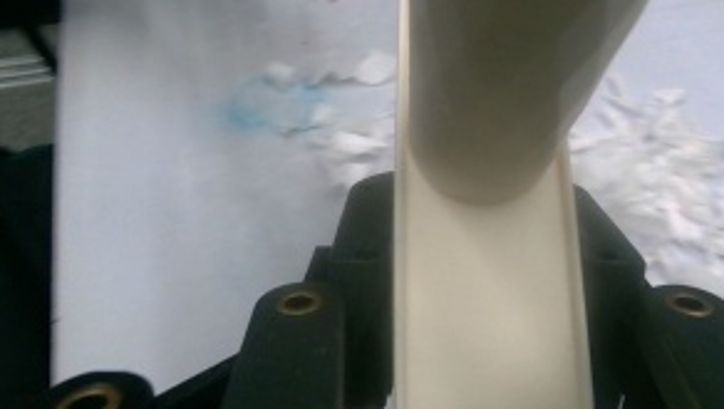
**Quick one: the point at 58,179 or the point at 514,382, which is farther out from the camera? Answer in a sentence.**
The point at 58,179 is the farther one.

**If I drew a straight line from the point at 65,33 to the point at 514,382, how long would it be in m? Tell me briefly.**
0.34 m or so.

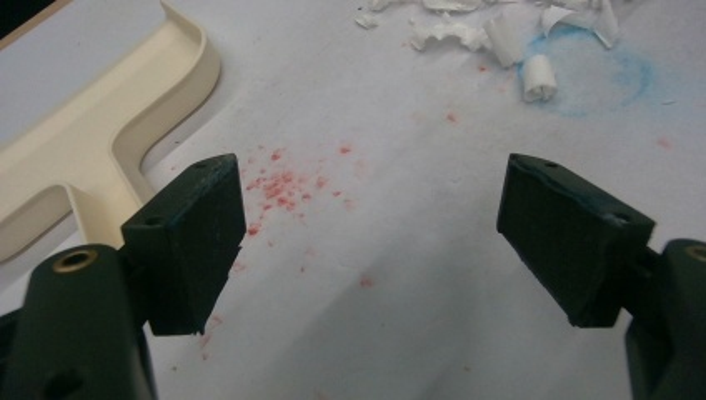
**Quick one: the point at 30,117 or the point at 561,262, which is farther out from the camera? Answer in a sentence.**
The point at 30,117 is the farther one.

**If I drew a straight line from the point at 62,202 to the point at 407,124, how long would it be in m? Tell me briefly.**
0.16 m or so.

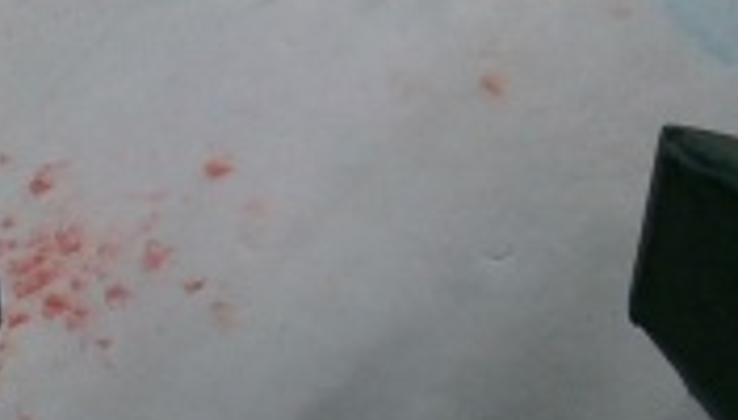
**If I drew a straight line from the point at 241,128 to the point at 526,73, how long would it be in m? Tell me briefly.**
0.05 m or so.

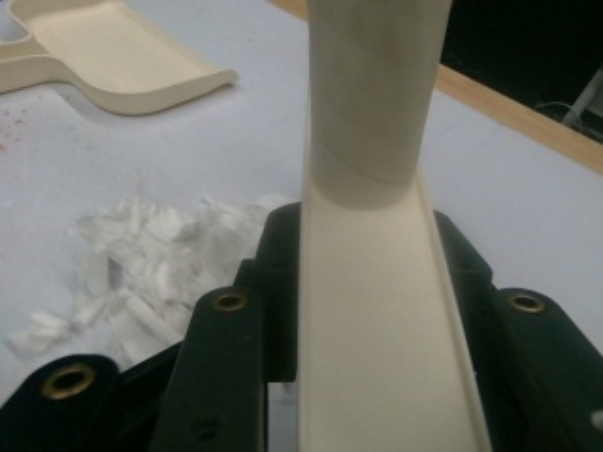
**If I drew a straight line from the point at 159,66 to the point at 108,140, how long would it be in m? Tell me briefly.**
0.10 m or so.

